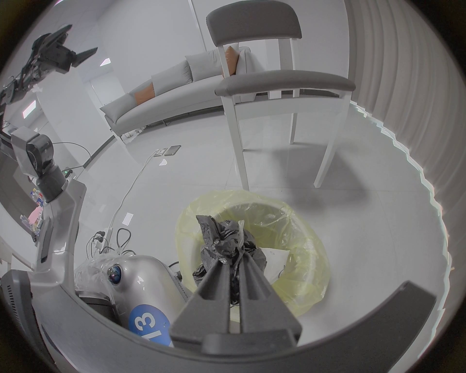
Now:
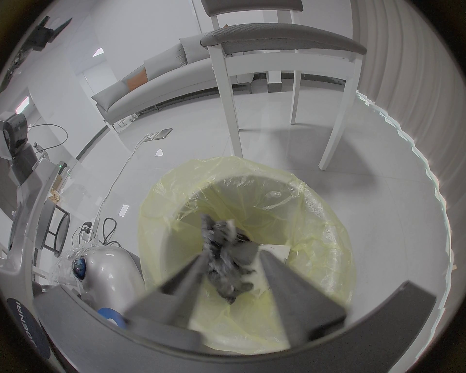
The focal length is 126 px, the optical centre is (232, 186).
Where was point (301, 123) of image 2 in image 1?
[299, 142]
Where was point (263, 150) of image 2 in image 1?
[264, 170]
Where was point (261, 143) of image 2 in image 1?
[263, 163]
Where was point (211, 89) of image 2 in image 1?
[216, 107]
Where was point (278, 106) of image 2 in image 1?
[278, 125]
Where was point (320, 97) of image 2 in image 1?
[317, 113]
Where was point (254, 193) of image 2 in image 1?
[257, 215]
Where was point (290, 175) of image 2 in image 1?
[282, 203]
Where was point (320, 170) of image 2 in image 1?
[315, 188]
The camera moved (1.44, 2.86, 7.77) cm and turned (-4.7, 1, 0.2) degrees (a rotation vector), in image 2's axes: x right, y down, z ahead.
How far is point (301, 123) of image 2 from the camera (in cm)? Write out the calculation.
Same point in image 1: (299, 142)
Lens distortion: too large to triangulate
Estimated depth ≈ 65.5 cm
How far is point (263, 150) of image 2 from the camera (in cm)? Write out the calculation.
Same point in image 1: (264, 170)
Lens distortion: small
Corrected for the turn = (264, 170) rotated by (4.7, -1, -0.2) degrees = (262, 159)
Parallax in y = 159 − 150 = 9 px, too small to triangulate
Estimated depth ≈ 56.6 cm
